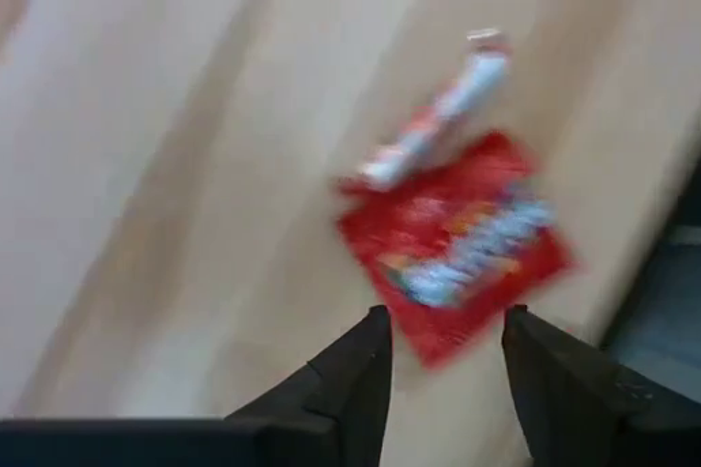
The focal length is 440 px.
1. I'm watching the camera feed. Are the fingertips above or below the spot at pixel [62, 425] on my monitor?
above
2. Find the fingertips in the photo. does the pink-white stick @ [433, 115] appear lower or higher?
higher
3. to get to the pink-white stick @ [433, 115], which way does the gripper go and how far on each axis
left: 2 mm, up: 47 mm and forward: 69 mm
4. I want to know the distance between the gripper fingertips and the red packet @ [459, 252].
64 mm
